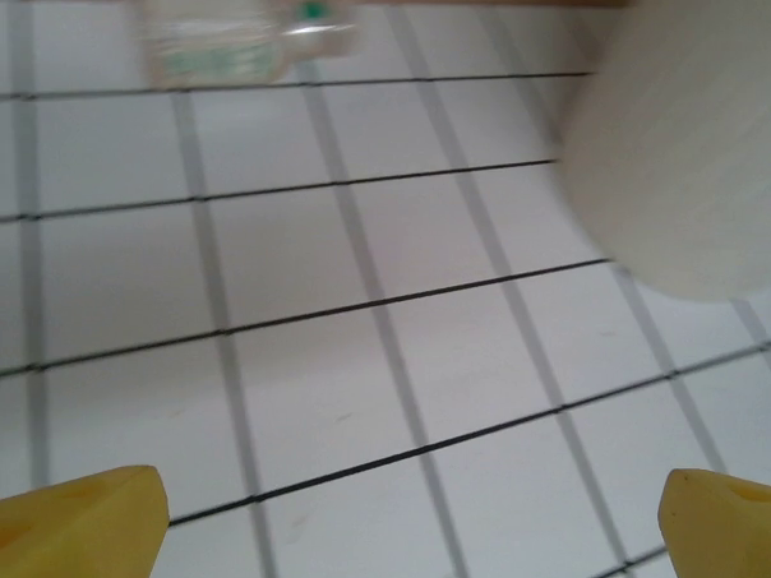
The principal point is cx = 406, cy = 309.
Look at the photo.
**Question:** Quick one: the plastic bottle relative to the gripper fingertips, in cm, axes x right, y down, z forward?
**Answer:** (-12.1, -22.6, 26.1)

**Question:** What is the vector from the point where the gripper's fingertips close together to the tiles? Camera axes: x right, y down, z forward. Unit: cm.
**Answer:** (0.4, 9.4, 18.9)

